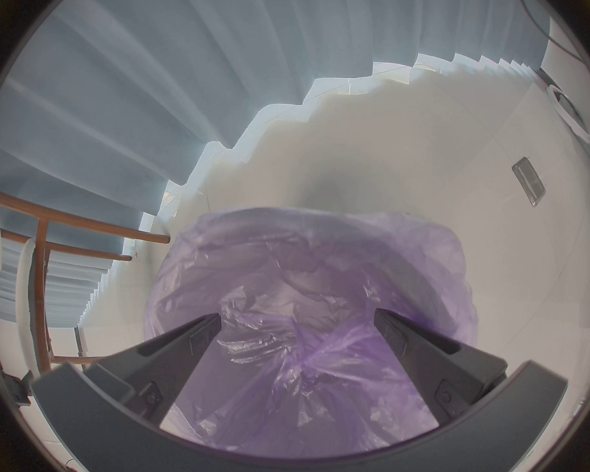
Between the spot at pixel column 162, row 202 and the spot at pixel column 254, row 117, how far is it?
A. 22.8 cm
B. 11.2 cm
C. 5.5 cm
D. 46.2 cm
D
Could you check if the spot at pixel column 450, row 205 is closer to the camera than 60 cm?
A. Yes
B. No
A
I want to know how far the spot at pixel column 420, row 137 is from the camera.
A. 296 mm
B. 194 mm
A
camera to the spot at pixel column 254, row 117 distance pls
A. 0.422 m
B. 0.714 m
A
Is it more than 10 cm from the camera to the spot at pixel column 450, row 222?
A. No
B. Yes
B
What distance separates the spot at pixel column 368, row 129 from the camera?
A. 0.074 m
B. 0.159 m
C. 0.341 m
C
